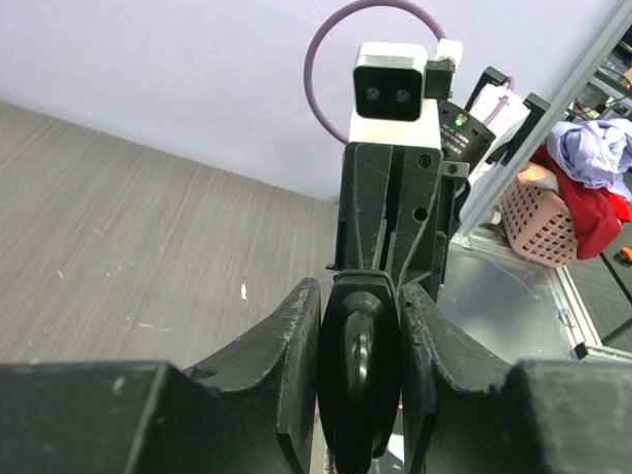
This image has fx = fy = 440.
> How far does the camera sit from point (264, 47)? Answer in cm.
The camera is 75.9 centimetres from point (264, 47).
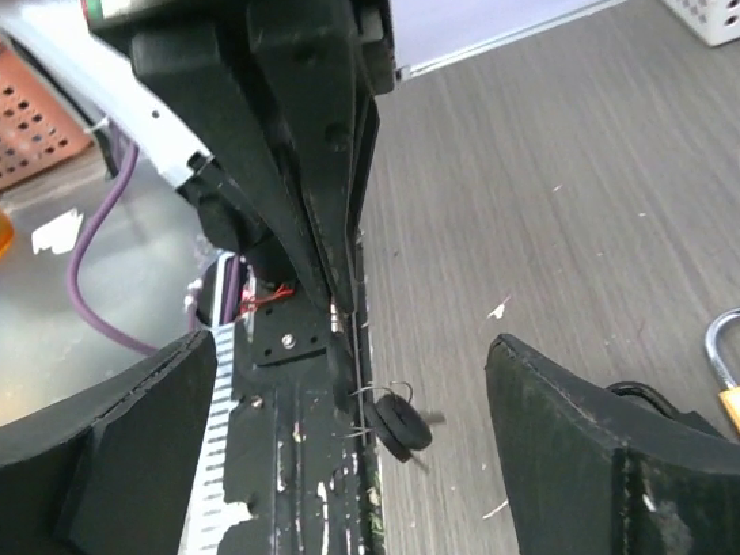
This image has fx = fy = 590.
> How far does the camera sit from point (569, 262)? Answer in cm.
The camera is 42.9 centimetres from point (569, 262).
